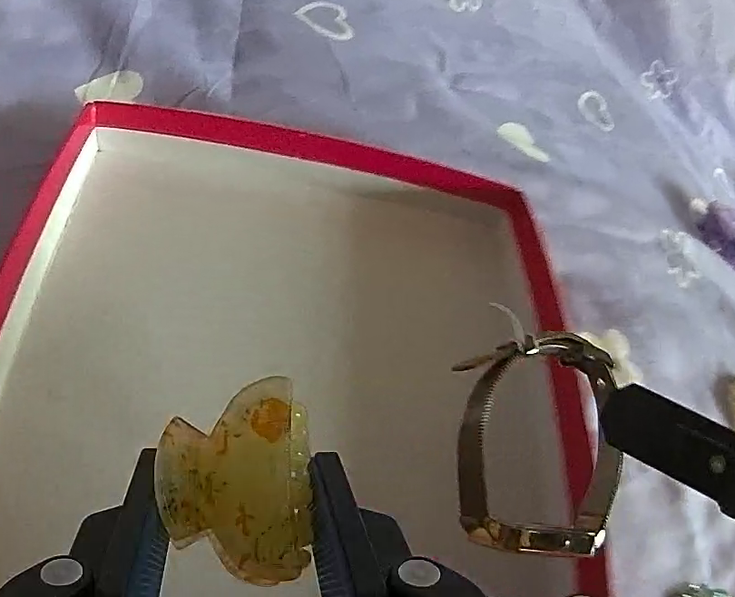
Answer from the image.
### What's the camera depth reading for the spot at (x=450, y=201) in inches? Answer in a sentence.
Seen from the camera, the spot at (x=450, y=201) lies at a depth of 10.8 inches.

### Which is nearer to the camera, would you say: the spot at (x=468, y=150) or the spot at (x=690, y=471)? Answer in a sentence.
Looking at the spot at (x=468, y=150) and the spot at (x=690, y=471), the camera sits closer to the spot at (x=690, y=471).

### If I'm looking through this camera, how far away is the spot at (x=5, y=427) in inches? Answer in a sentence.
The scene depth at the spot at (x=5, y=427) is 5.8 inches.

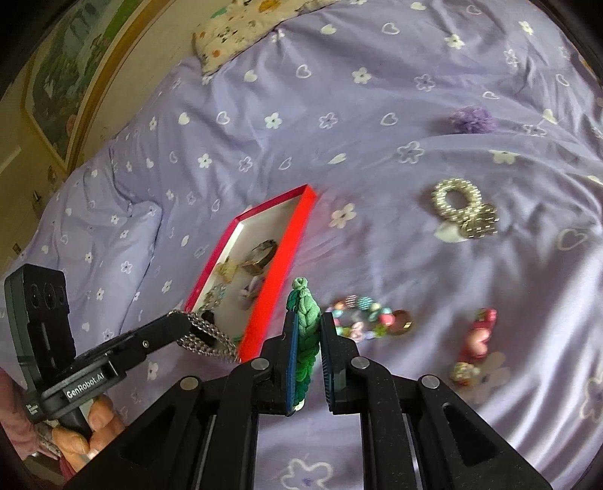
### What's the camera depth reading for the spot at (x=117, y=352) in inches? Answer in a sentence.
Seen from the camera, the spot at (x=117, y=352) lies at a depth of 3.9 inches.

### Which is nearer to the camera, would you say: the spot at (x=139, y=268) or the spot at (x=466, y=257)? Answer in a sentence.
Looking at the spot at (x=139, y=268) and the spot at (x=466, y=257), the camera sits closer to the spot at (x=466, y=257).

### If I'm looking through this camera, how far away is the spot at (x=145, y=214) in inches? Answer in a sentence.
The scene depth at the spot at (x=145, y=214) is 28.8 inches.

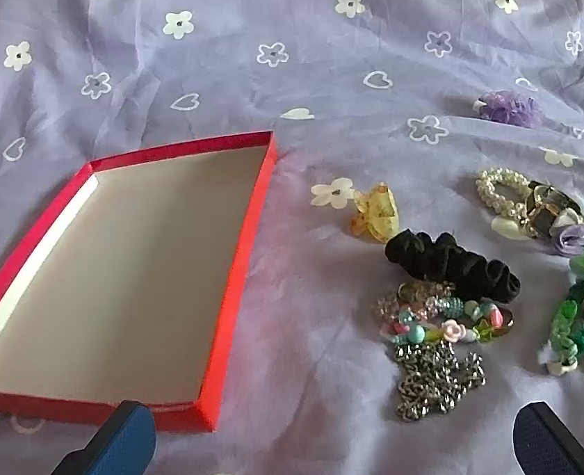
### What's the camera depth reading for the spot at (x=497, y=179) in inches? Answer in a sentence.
Seen from the camera, the spot at (x=497, y=179) lies at a depth of 13.9 inches.

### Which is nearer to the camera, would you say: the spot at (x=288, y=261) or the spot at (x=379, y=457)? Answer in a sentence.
Looking at the spot at (x=288, y=261) and the spot at (x=379, y=457), the camera sits closer to the spot at (x=379, y=457).

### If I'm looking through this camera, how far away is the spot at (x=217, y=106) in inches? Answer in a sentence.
The scene depth at the spot at (x=217, y=106) is 19.3 inches.

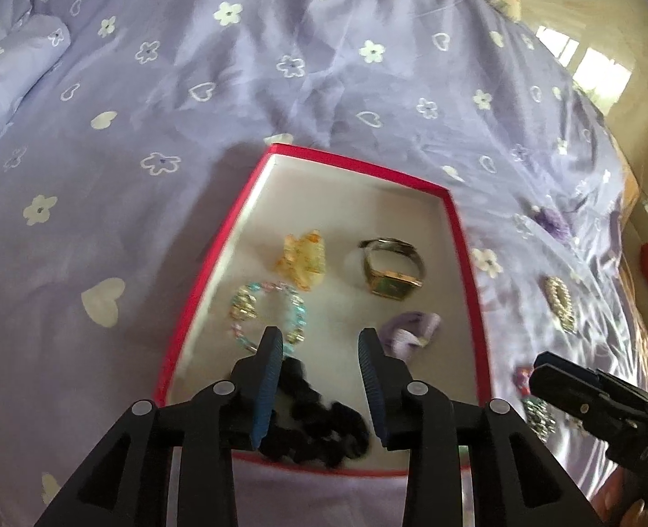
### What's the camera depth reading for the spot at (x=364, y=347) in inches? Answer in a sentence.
Seen from the camera, the spot at (x=364, y=347) lies at a depth of 4.1 inches.

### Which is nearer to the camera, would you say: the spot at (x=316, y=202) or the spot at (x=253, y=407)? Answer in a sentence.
Looking at the spot at (x=316, y=202) and the spot at (x=253, y=407), the camera sits closer to the spot at (x=253, y=407).

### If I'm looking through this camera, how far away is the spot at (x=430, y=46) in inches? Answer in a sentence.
The scene depth at the spot at (x=430, y=46) is 14.6 inches.

